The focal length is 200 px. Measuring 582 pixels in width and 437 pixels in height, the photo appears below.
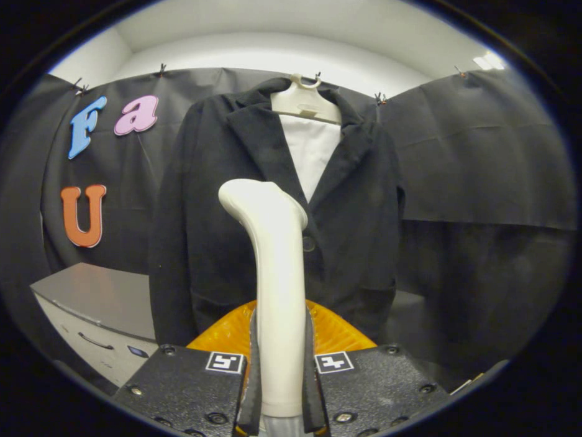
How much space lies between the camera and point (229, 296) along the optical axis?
21.7 centimetres

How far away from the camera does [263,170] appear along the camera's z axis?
0.792 feet

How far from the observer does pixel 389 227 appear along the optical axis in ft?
1.052

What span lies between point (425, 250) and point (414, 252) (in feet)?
0.223

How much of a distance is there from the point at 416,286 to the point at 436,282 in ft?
0.413

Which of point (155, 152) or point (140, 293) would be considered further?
point (155, 152)

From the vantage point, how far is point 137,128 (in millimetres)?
512

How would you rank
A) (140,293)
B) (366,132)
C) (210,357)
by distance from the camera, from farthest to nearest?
(140,293) > (366,132) > (210,357)

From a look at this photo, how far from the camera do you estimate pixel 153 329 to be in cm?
24.2

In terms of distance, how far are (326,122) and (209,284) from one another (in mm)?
330

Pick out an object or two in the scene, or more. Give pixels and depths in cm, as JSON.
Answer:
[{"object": "cream plastic steamer handle", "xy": [273, 286], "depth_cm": 10.1}, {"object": "hanging black blazer", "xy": [353, 224], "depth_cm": 29.1}]

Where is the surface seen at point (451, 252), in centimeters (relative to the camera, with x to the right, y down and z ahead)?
(66.7, 15.4, 61.1)

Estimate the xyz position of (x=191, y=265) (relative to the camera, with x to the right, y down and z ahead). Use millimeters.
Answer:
(-118, 64, 212)

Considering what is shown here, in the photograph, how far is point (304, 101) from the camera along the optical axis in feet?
1.002

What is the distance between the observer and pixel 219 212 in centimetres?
22.5

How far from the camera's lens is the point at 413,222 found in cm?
84.1

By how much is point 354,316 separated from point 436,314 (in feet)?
2.406

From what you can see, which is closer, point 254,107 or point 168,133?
point 254,107
